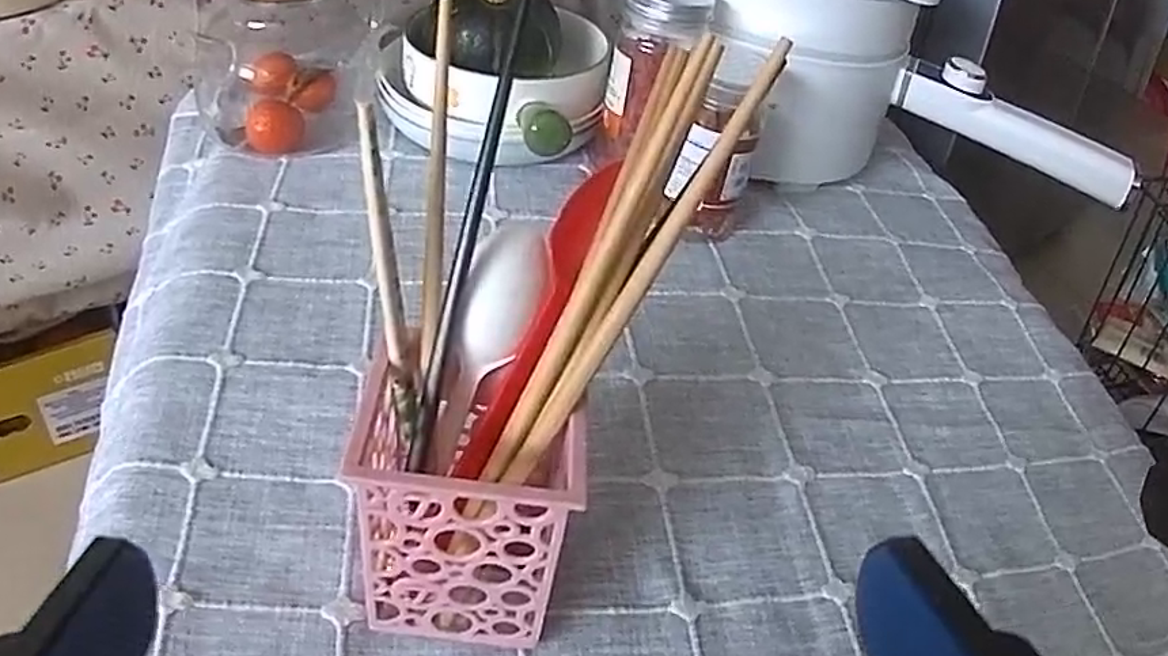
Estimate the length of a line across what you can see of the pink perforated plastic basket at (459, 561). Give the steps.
Real span ≈ 7.2 cm
Opposite edges: (348, 487), (563, 541)
Span in pixels = sqrt((563 - 348)^2 + (541 - 487)^2) = 222 px
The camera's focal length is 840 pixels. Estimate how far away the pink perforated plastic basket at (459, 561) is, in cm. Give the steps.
Distance from the camera = focal length * real span / span in pixels = 840 * 7.2 / 222 = 27.2 cm
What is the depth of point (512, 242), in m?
0.298
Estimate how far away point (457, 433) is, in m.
0.308
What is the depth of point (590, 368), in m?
0.275
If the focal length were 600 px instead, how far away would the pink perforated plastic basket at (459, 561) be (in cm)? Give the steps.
Distance from the camera = focal length * real span / span in pixels = 600 * 7.2 / 222 = 19.5 cm
